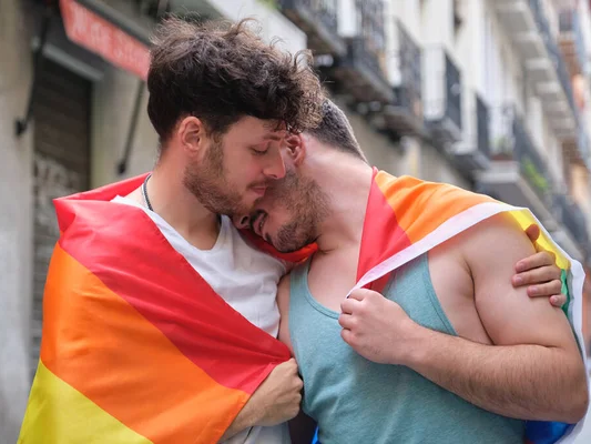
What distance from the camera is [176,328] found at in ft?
9.72

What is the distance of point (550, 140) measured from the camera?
3394cm

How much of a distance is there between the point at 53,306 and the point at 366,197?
3.04ft

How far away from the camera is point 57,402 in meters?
2.77

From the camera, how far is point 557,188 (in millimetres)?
30962

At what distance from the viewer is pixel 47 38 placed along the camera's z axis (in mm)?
7881

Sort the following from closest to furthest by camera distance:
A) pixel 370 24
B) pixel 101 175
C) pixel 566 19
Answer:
pixel 101 175 < pixel 370 24 < pixel 566 19

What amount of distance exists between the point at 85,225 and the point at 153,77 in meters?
0.47

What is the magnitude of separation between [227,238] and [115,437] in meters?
0.73

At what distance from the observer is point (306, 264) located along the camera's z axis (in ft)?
10.8

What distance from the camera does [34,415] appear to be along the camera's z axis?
2.84m

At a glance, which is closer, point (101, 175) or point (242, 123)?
point (242, 123)

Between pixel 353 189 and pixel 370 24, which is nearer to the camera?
pixel 353 189

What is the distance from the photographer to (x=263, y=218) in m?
3.24

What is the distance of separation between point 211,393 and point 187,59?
91 cm

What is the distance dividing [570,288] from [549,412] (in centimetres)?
39

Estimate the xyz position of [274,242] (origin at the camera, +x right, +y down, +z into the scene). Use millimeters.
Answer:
(-61, 59, 3229)

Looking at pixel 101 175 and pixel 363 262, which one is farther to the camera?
pixel 101 175

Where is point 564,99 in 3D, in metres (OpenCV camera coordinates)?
(7.73, -3.51, 31.88)

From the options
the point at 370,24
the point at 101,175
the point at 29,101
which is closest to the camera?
the point at 29,101

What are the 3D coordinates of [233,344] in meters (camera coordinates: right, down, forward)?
(-0.17, 0.34, 3.07)

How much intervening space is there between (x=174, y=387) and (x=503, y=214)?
97 cm

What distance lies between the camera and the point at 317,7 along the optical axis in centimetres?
1188
